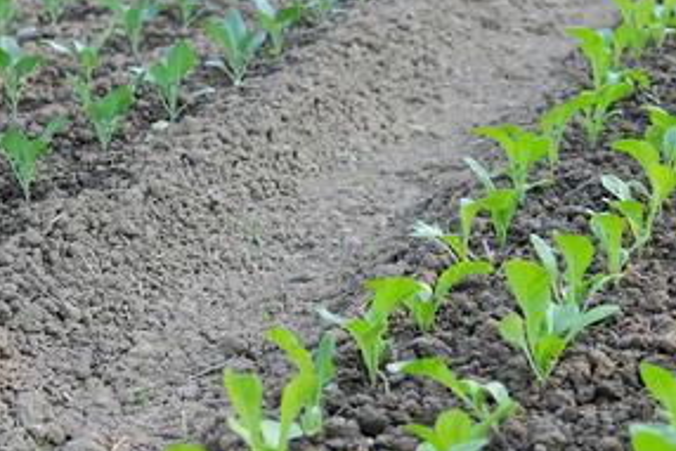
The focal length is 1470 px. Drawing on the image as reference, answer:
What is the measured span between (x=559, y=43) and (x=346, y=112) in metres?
1.48

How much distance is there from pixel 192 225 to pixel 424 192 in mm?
876

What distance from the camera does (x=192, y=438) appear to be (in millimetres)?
3795

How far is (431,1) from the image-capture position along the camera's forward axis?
719cm

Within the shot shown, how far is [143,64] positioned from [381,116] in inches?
41.3

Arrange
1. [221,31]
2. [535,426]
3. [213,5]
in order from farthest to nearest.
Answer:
1. [213,5]
2. [221,31]
3. [535,426]

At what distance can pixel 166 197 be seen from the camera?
5.16 meters

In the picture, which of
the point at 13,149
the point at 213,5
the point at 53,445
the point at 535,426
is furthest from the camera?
the point at 213,5

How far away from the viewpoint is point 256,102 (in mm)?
5851

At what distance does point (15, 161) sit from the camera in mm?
5016

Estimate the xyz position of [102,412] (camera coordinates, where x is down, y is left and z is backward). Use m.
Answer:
(0.52, 0.65, -4.13)

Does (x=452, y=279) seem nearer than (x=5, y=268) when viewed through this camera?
Yes

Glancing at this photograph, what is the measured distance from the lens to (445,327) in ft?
13.0

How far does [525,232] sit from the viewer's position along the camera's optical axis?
4489 millimetres

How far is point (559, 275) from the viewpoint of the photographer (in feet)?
13.5

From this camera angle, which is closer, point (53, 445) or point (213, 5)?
point (53, 445)

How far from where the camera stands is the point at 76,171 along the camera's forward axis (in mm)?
5314

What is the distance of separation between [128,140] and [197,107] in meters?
0.39

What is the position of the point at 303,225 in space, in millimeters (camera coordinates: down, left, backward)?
(0, 120, -5225)

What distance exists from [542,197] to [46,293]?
5.23 ft

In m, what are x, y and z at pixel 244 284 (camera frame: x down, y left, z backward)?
(0.19, 0.30, -4.84)

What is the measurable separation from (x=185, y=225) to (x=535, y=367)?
1904mm

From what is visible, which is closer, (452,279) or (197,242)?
(452,279)
